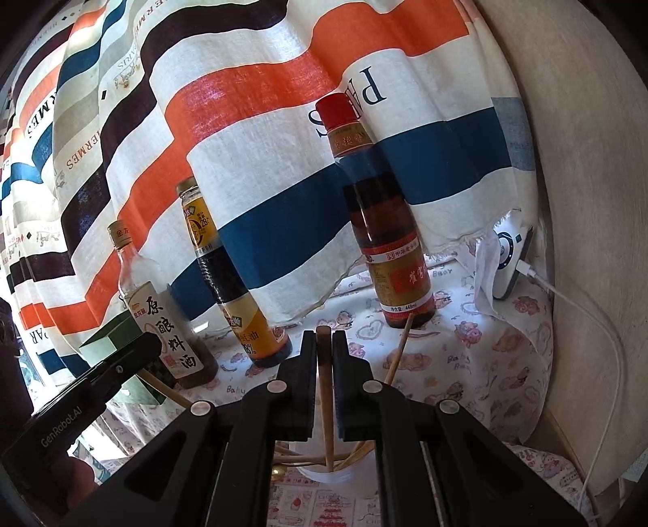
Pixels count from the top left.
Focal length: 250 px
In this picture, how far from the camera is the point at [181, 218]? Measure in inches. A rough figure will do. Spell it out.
eleven inches
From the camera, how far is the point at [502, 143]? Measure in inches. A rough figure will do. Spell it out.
seven inches
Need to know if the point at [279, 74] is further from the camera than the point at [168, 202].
no
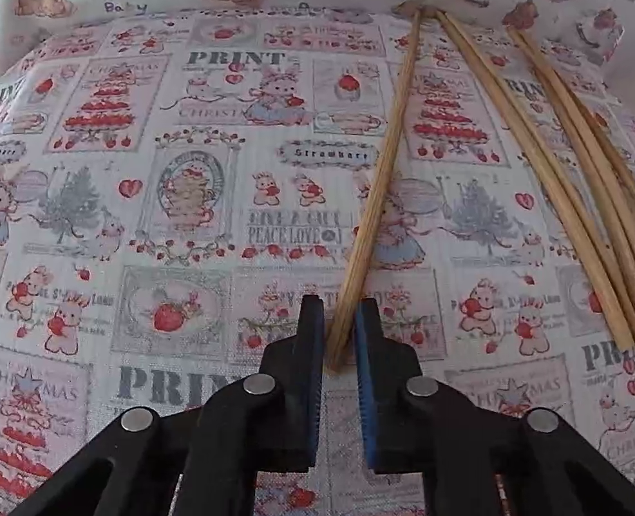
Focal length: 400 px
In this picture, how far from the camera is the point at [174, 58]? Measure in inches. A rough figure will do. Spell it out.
seven inches
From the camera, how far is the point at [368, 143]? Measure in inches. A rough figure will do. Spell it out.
seven inches
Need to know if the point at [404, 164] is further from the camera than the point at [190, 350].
yes
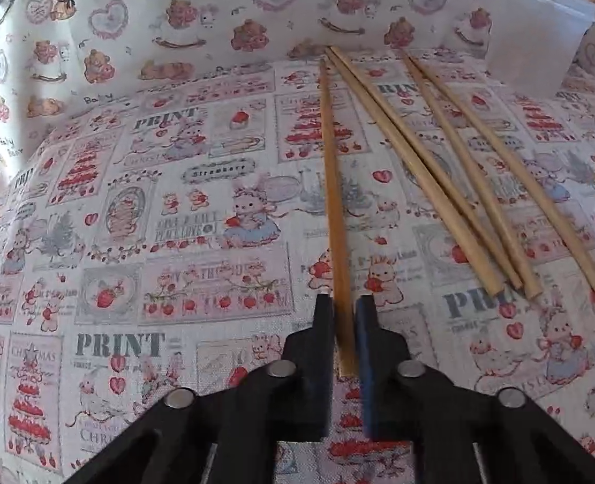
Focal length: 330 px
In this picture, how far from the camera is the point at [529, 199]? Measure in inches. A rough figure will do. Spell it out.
six inches
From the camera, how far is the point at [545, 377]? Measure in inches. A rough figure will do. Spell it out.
four inches
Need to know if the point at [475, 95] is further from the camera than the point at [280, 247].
yes
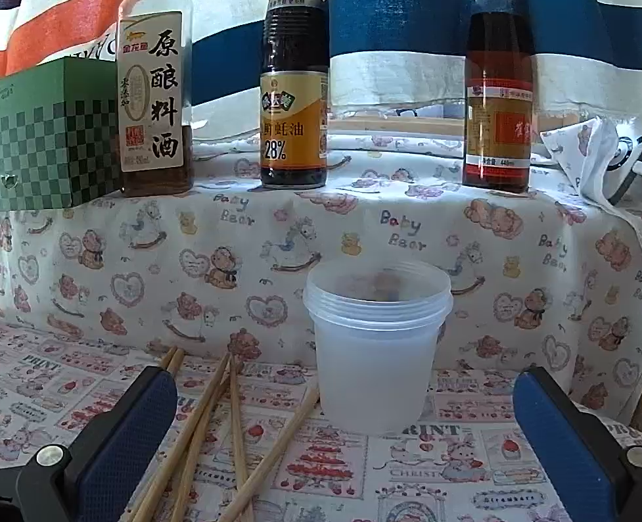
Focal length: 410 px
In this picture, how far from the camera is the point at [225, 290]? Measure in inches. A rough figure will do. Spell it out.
thirteen inches
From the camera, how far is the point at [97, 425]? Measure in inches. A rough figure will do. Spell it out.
three inches
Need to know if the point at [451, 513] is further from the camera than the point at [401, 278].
no
